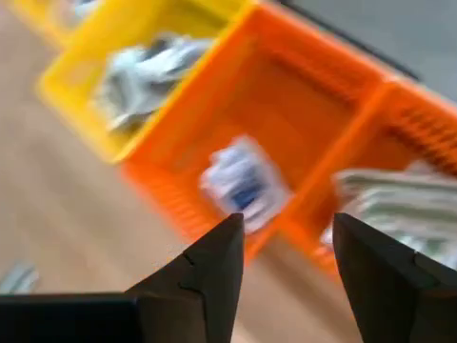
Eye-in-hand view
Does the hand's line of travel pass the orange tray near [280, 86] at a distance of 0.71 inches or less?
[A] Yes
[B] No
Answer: B
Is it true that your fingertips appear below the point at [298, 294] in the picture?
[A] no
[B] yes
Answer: A
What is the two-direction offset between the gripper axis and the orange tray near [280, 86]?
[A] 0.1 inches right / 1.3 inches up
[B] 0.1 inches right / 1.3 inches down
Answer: A
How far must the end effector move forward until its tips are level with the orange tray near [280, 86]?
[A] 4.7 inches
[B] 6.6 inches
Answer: B
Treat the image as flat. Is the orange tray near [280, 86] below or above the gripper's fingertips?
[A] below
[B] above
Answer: B
